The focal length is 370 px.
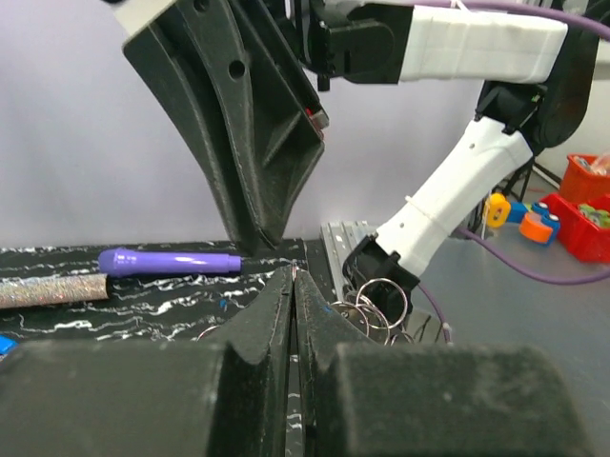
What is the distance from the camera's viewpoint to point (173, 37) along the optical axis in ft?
0.58

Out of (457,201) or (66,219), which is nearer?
(457,201)

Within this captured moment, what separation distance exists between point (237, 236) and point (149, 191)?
0.58 meters

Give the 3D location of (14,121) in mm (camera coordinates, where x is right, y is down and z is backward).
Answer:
(-459, -179, -598)

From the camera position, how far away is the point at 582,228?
68.1 centimetres

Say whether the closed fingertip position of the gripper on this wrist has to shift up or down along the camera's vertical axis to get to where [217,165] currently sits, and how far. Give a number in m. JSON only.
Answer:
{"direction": "up", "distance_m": 0.049}

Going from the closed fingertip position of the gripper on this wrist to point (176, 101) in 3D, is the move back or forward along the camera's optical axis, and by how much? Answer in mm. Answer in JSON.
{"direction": "forward", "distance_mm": 28}

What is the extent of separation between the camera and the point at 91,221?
713 mm

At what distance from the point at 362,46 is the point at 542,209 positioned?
2.162ft

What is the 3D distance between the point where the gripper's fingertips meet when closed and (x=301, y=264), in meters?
0.53

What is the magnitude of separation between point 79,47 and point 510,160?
601mm

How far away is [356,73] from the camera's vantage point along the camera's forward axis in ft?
0.91

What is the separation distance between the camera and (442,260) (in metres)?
0.69

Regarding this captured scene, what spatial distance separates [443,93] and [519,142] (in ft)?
0.92

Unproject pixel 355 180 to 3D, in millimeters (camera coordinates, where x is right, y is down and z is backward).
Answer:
(112, -99, -724)

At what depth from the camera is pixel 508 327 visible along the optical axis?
0.56 metres

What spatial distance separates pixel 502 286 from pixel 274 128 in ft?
1.95

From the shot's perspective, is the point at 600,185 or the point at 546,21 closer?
the point at 546,21

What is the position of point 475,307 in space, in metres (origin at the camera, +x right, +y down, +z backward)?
(0.282, 0.122, -0.590)

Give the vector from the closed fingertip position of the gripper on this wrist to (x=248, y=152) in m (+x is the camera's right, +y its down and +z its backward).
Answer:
(-0.020, -0.053, -0.015)

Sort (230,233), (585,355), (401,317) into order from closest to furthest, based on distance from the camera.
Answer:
(230,233)
(401,317)
(585,355)

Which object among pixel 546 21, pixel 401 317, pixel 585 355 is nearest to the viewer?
pixel 546 21

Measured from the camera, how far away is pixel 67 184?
26.25 inches

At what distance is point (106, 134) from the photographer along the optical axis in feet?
2.03

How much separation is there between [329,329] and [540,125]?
0.41 metres

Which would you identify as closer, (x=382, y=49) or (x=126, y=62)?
(x=382, y=49)

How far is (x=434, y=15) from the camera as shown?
0.29 m
